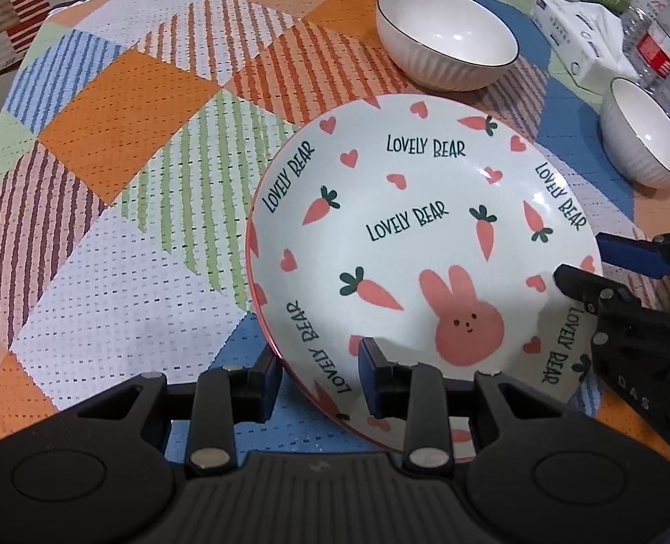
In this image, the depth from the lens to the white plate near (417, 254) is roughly 20.3 centimetres.
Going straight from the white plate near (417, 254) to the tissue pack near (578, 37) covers 35.5 centimetres.
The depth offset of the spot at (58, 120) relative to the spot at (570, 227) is 3.5 centimetres.
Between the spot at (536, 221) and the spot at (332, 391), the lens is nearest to the spot at (332, 391).
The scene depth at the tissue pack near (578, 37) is 29.1 centimetres.
